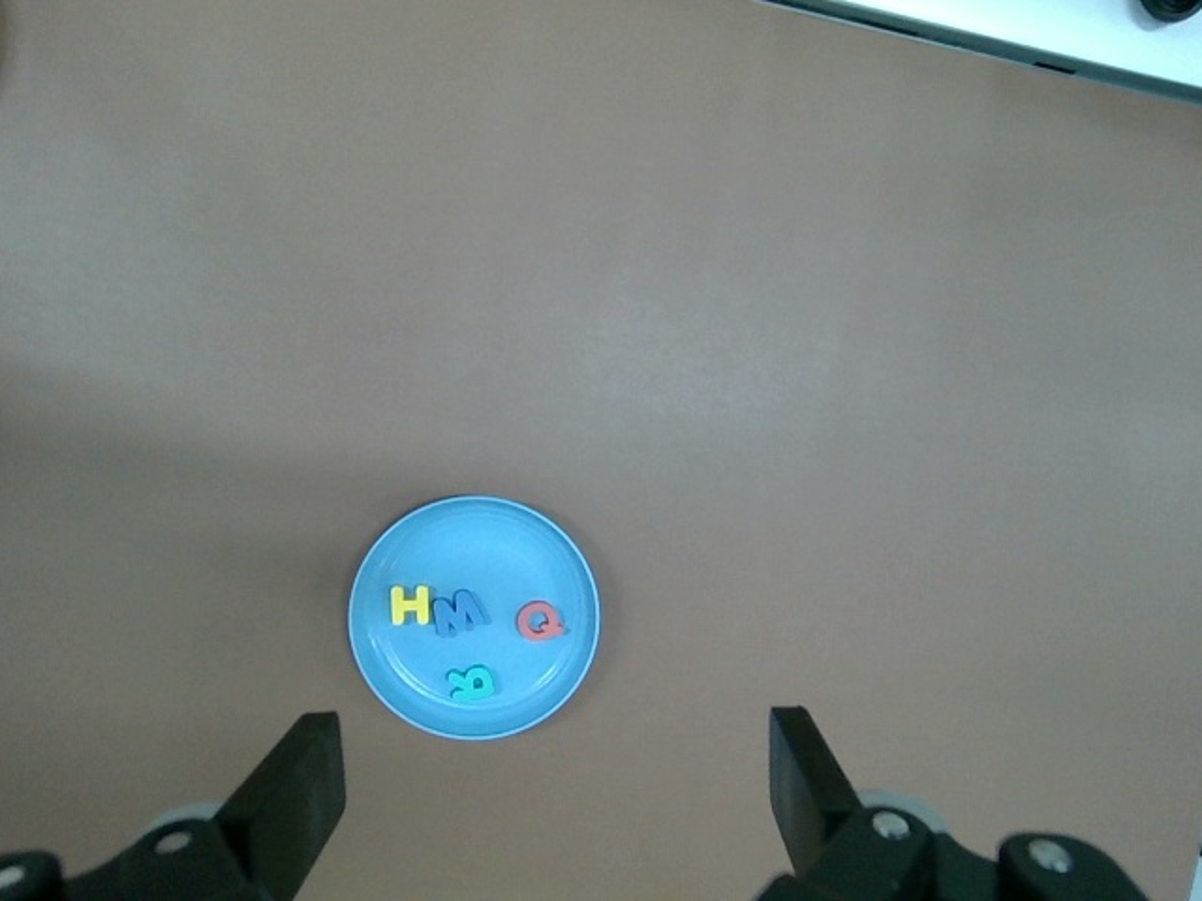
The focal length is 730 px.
Looking at the picture, what's the actual width of the blue plate located at <474, 595> (m)? Answer in JSON.
Answer: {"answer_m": 0.197}
Compute the depth of the blue plate located at <474, 595> in camera coordinates. I need it in m. Answer in JSON.
Answer: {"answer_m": 0.594}
